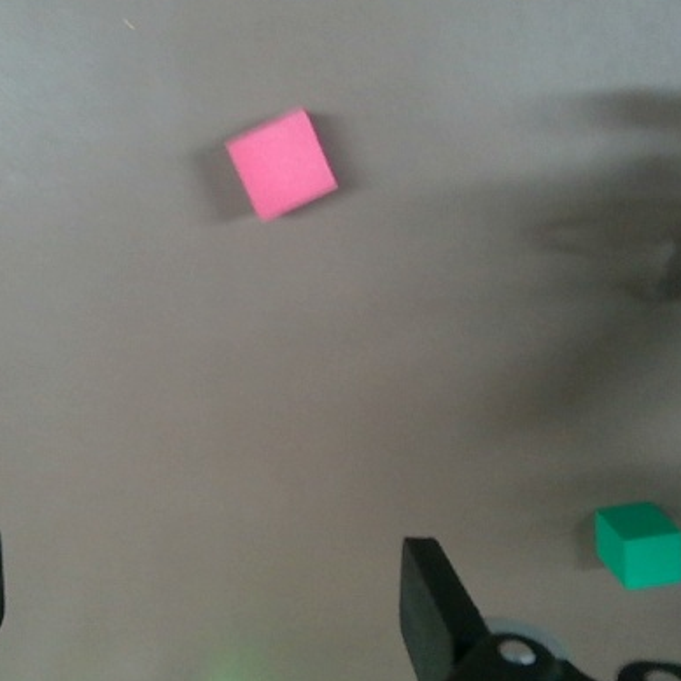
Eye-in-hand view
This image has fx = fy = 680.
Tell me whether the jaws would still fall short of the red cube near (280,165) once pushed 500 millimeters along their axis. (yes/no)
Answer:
no
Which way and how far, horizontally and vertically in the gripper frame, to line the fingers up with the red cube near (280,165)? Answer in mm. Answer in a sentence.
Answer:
The in-plane displacement from the gripper axis to the red cube near (280,165) amounts to 35 millimeters to the right and 141 millimeters up.
